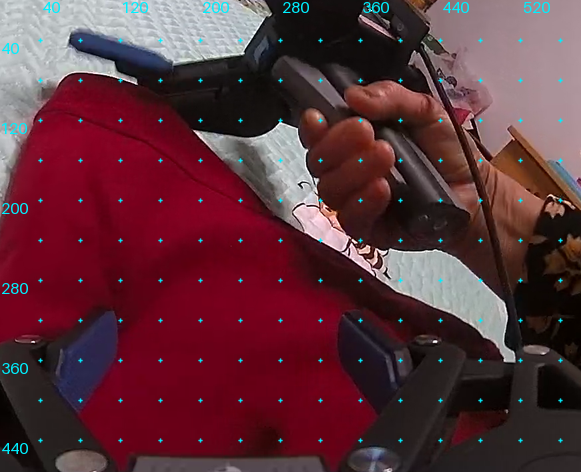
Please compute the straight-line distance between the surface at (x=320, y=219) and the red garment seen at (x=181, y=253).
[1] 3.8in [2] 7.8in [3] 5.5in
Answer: [2]
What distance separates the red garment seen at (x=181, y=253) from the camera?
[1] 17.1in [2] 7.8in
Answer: [2]
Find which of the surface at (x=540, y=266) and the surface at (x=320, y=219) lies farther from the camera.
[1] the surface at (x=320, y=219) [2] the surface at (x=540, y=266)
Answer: [1]
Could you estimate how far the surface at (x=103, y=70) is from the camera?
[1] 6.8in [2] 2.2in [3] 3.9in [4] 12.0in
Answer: [4]
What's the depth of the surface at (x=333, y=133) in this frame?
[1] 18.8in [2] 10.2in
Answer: [2]
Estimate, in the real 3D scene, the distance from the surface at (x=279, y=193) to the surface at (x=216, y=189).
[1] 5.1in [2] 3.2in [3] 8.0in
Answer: [1]
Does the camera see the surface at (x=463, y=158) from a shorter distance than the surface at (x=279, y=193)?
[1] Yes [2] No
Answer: [1]
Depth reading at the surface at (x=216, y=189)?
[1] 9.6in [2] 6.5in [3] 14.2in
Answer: [1]
